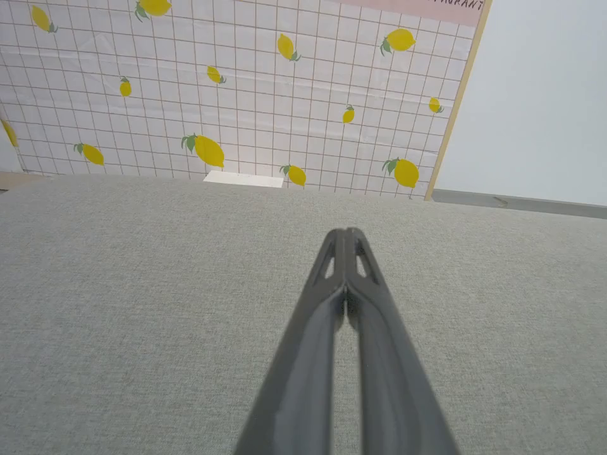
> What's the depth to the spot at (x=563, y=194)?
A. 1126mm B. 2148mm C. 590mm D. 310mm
A.
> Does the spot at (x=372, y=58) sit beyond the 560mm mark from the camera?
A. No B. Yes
B.
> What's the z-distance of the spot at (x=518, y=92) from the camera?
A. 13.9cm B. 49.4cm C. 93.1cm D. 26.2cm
C.
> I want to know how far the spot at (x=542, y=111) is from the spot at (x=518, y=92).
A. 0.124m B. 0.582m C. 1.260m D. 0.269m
A.
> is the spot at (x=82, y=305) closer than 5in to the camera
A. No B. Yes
A.
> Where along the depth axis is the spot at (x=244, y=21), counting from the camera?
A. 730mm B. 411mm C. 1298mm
A.
